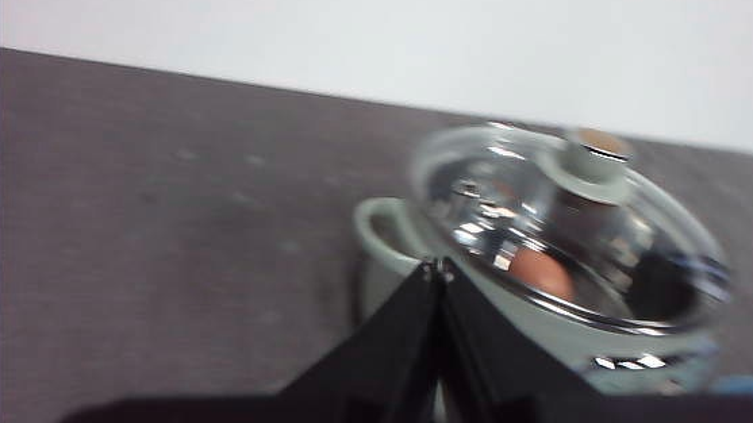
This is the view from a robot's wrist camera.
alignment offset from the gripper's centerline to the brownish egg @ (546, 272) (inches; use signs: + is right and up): (3.2, -6.8)
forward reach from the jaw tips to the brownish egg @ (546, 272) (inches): 11.5
